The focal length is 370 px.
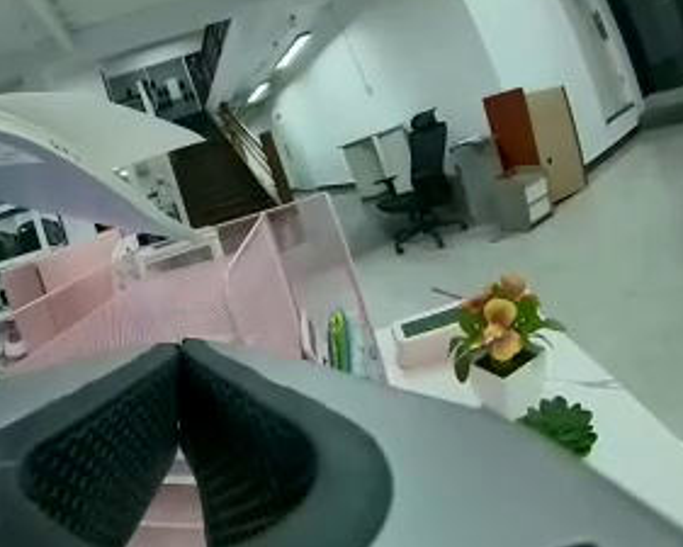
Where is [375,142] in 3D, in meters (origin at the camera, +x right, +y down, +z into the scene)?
(0.455, -1.483, 4.284)

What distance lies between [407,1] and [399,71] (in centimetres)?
75.7

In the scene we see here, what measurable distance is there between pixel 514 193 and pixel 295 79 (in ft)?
12.51

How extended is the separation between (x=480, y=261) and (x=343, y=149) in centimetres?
235.5

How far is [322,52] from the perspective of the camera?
447.3cm

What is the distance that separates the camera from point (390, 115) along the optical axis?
4.16 meters

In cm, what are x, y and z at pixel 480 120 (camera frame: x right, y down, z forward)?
(131.8, -127.8, 329.4)

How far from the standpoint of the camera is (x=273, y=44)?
168.56 inches

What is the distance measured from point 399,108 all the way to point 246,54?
2258 mm

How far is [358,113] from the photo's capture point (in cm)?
458.6

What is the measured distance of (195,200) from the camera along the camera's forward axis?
18.176 feet

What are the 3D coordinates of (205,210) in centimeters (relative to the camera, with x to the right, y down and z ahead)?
(-212.7, -95.7, 558.4)

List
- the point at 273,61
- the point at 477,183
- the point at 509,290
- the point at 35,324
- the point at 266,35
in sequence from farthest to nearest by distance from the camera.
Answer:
the point at 273,61 > the point at 266,35 > the point at 477,183 > the point at 509,290 > the point at 35,324

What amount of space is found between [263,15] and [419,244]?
295.2 cm

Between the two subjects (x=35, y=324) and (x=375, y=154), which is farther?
(x=375, y=154)

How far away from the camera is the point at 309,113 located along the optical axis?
5.43 meters

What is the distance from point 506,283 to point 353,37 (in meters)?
4.41

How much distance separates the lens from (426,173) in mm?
3287

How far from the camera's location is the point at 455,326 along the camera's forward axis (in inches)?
23.04

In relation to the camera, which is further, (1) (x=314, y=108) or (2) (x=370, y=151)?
(1) (x=314, y=108)

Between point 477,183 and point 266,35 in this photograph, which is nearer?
point 477,183

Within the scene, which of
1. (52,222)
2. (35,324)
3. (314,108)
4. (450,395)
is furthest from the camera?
(314,108)

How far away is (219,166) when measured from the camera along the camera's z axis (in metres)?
5.77
